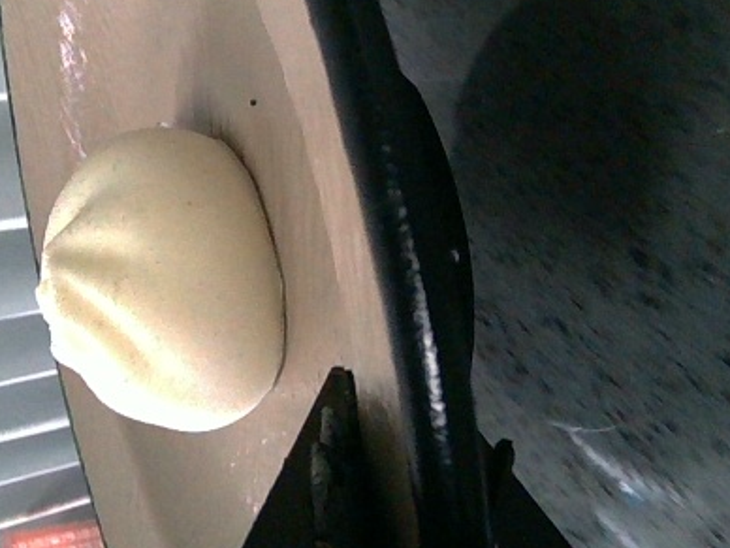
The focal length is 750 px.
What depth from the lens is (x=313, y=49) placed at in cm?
6.1

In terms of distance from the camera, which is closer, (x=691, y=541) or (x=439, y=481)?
(x=439, y=481)

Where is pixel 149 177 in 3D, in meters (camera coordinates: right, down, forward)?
(-0.041, -0.018, 0.137)

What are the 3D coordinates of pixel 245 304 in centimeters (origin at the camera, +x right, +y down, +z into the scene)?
(-2.2, 0.5, 13.7)

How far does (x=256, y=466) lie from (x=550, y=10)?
114mm

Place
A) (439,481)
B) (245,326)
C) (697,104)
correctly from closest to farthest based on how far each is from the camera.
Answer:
1. (439,481)
2. (697,104)
3. (245,326)

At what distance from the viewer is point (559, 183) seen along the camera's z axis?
146 millimetres

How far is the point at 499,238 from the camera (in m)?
0.166

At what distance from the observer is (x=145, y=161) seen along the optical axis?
139 millimetres

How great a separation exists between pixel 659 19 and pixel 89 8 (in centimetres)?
14.2

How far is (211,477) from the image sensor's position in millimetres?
193

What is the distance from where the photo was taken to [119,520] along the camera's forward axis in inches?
9.35

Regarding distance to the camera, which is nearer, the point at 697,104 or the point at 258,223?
the point at 697,104

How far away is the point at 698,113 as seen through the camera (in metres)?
0.116

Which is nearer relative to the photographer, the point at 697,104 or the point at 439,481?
the point at 439,481

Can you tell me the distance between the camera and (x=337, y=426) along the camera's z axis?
8.5 centimetres

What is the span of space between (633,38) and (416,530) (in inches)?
3.69

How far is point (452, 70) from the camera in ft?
0.562

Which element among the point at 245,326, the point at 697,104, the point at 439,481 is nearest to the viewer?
the point at 439,481

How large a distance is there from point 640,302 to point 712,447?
0.025 m

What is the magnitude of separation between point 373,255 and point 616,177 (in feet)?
0.286

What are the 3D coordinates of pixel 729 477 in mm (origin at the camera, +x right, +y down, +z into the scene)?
(56, 31, 123)

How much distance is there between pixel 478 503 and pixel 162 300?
0.083 meters
